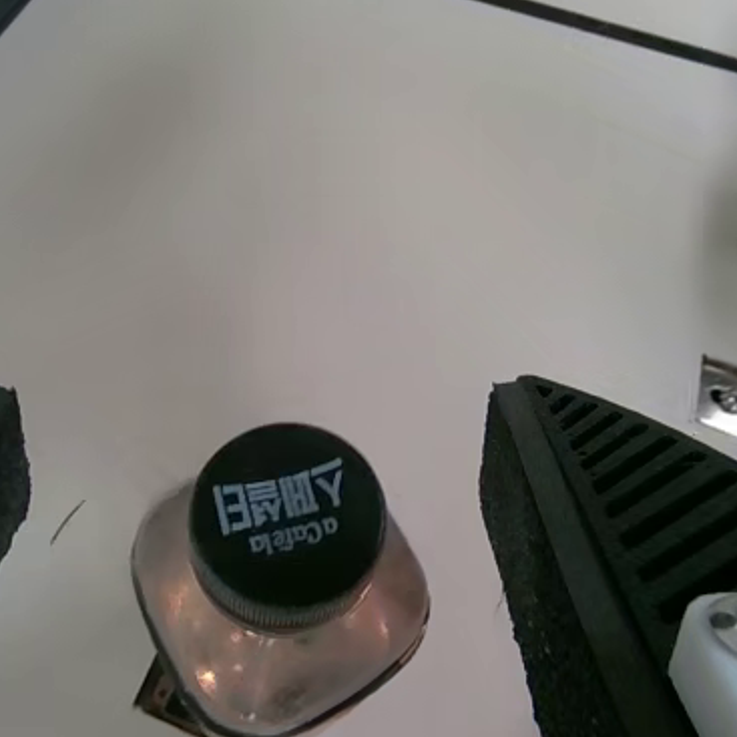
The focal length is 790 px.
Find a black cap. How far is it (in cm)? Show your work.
Location: (288, 501)
Opposite edges: (280, 424), (296, 628)
Size in pixels = sqrt((296 - 280)**2 + (628 - 424)**2) = 205 px
Physical size ~ 4.0 cm
Depth = focal length * physical size / size in pixels = 790 * 4.0 / 205 = 15.4 cm
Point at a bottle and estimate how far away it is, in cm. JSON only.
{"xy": [278, 579], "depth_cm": 14.6}
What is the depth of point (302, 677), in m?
0.168
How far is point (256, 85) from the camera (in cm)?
45.5
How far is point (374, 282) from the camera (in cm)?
38.9
